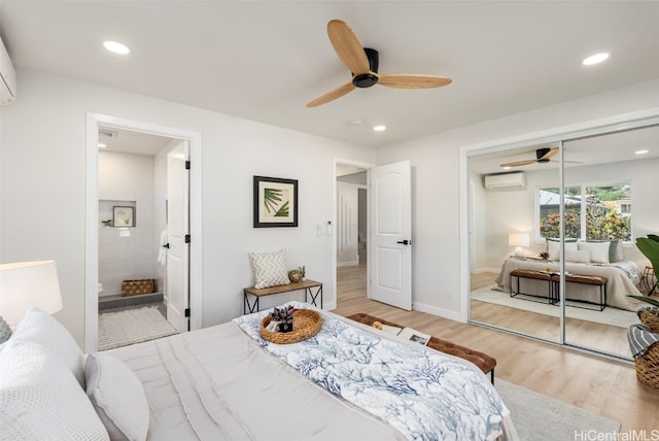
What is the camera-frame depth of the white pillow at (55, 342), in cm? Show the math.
Edges: (8, 340), (85, 385)
True span parallel to the image plane ≈ 35.2 cm
Span in the image = √((85 − 8)² + (385 − 340)²) = 89 px
Focal length ≈ 300 px
Depth = focal length × true span ÷ span in the image = 300 × 35.2 ÷ 89 = 118.7 cm
